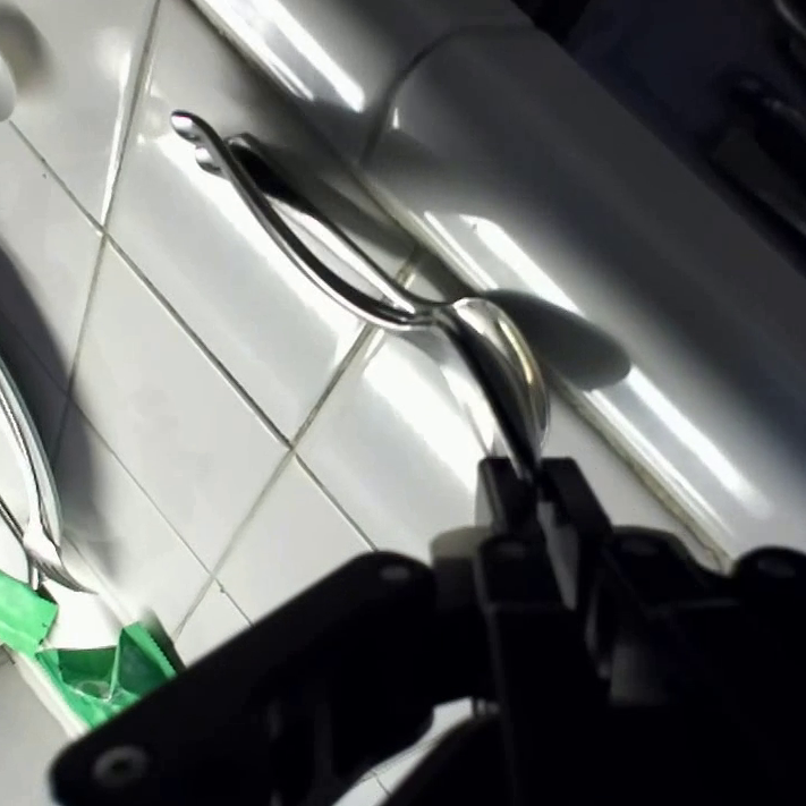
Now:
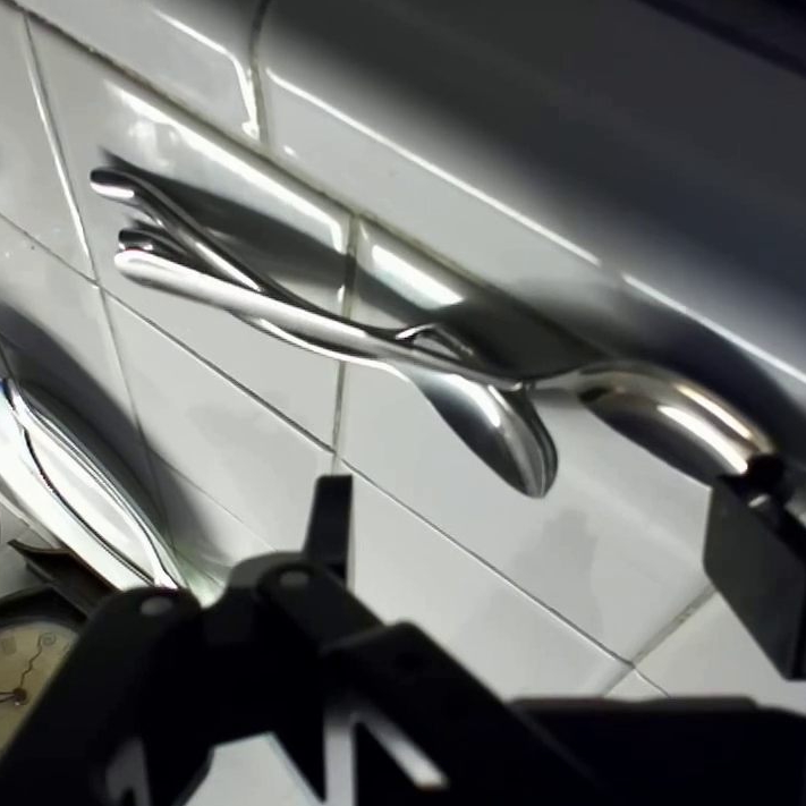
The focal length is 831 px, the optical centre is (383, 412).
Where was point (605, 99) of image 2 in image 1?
[659, 228]
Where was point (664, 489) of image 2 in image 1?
hidden
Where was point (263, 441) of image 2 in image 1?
[215, 421]
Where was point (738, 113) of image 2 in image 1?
[745, 271]
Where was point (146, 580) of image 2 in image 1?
[15, 533]
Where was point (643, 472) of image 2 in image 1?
hidden
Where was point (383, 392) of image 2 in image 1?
[371, 405]
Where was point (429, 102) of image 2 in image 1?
[526, 183]
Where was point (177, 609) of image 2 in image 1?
on the gripper
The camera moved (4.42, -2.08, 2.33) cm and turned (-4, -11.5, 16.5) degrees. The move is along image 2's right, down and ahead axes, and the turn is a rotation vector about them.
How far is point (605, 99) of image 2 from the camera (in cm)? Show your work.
In image 1: (659, 228)
Lens distortion: small
Without the rotation = (659, 228) rotated by (4, 11.5, -16.5) degrees = (784, 43)
Parallax in x = 784 − 605 = 179 px
Pixels from centre = 784 − 383 = 401 px
Depth = (focal length × move right − pixels from centre × move ahead) ÷ parallax = (831 × 4.42 − 401 × 2.33) ÷ 179 = (3673.02 − 934.33) ÷ 179 = 2738.69 ÷ 179 = 15.3 cm
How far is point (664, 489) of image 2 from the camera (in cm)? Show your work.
In image 1: hidden, so can't triangulate
Estimated depth ≈ 18.1 cm
